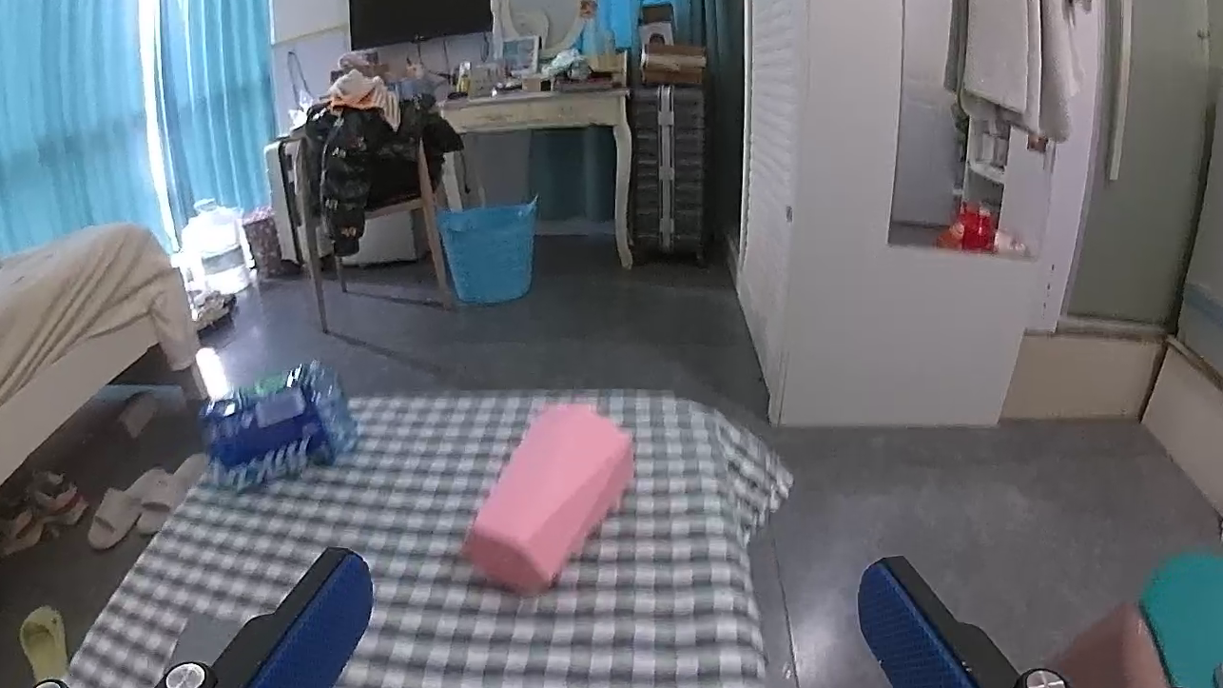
<question>If you kept only the pixel columns with index below width / 2, would the bottle pack still be visible?</question>
<answer>yes</answer>
<question>If the camera were pointing due north, would the pink cup be east or west of the bottle pack?</question>
<answer>east</answer>
